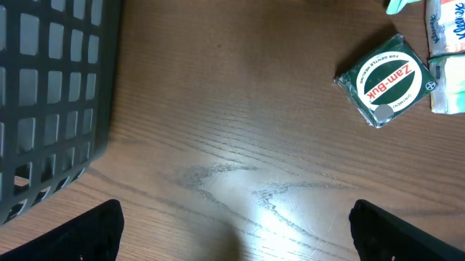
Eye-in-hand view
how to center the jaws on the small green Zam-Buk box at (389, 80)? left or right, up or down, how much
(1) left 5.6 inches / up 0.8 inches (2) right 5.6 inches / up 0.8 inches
2
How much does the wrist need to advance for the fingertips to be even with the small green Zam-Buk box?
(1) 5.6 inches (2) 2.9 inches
1
